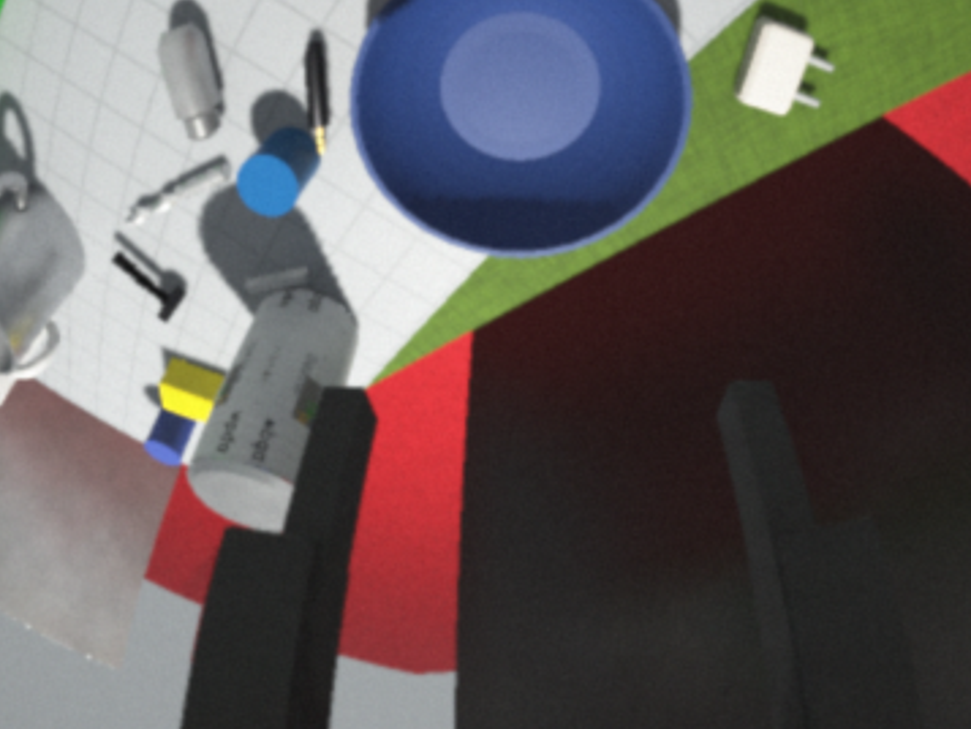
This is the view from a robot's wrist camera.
Input: In the direction the gripper is pointing, how far off is the plug located at (316,91)?
Options: 86.1 cm | 13.5 cm | 25.1 cm | 46.4 cm
Output: 13.5 cm
Input: The gripper must shift which way to line up with the plug located at (191,80), left or right?
Options: right | left
Output: left
Input: Which way should I jog the tool to line it up with the can located at (270,406), left or right?
Options: left | right
Output: left
Input: How far should I advance the hand so its fingertips are level with the can located at (270,406)?
Options: 8.1 cm | 5.3 cm
Output: 5.3 cm
Input: Must the jaws be moved left so they line up with the cylinder located at (278,172)?
Options: Yes | No
Output: Yes
Input: How far is the plug located at (776,66) displaced sideways from the gripper fingers?
Options: right: 9.9 cm | left: 9.9 cm
Output: right: 9.9 cm
Input: Would the gripper have to move left or right to meet the plug located at (316,91)?
Options: left | right
Output: left
